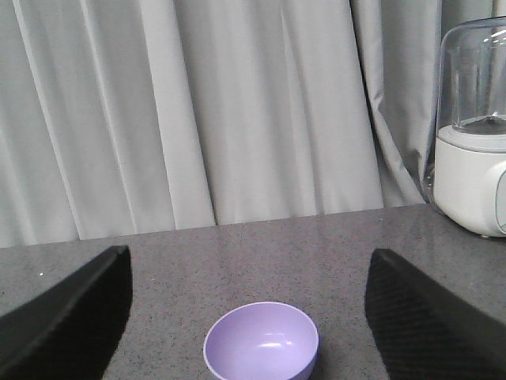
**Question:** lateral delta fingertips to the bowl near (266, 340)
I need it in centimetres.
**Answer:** right 2.1 centimetres

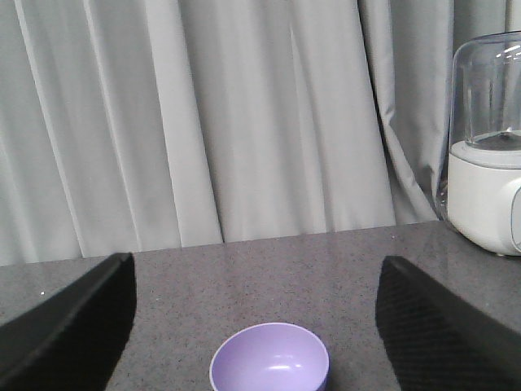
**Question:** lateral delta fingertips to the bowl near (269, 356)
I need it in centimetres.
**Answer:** right 1.5 centimetres

